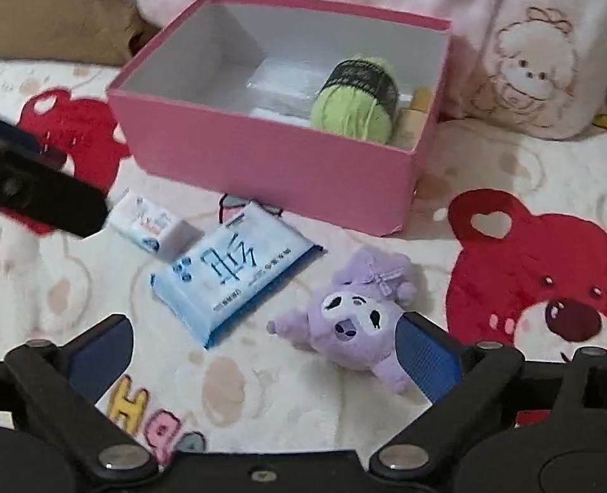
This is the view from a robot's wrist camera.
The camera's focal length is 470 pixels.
From the camera, how far is the surface at column 244, row 211, in m? Just the number. Answer: 0.415
Looking at this photo, what's the depth of the surface at column 459, row 39, in m? Just the number. Answer: 0.436
is the camera less than 0.2 meters away from the surface at column 577, row 335 Answer: No.
Estimate how far from the lens the surface at column 58, row 68 is. I need it in m. Just the number. Answer: 0.611
Camera distance of the surface at column 283, row 386, in m? Just the number. Answer: 0.329
How far back from the lens is the surface at column 128, row 377, in m? Just the number. Answer: 0.337
Depth to the surface at column 74, row 306, please. I need it in m. Just the number. Answer: 0.377
Determine the distance from the surface at column 459, row 39 to the surface at column 128, row 377. I need it in m. Just the number. Answer: 0.441
